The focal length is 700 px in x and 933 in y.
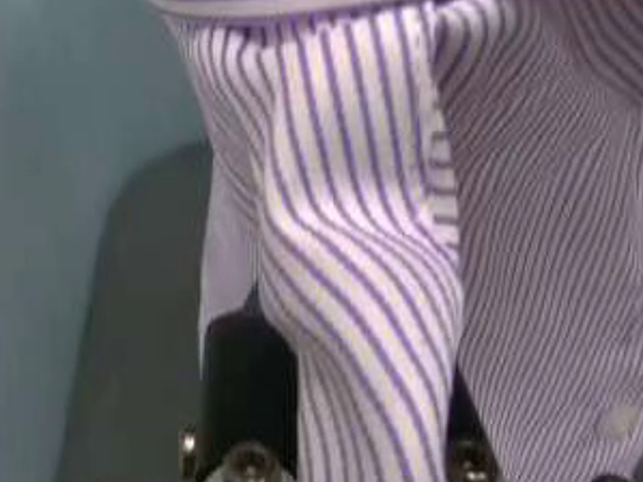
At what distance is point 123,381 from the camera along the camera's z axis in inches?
28.33

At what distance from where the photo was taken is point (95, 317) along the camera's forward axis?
2.507 feet

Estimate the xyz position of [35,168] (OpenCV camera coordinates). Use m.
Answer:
(-0.297, -0.056, 0.698)

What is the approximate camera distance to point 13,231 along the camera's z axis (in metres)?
0.65

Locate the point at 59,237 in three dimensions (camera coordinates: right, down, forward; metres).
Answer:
(-0.285, -0.003, 0.731)

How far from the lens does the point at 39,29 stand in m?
0.71

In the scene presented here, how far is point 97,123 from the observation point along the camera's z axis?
30.98 inches

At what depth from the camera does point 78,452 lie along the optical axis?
686 mm

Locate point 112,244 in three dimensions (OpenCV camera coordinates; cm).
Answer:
(-24.8, 0.3, 80.7)

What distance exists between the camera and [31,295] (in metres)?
0.67

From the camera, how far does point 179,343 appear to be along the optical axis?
2.389 feet

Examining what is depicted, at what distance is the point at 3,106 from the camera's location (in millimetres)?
661
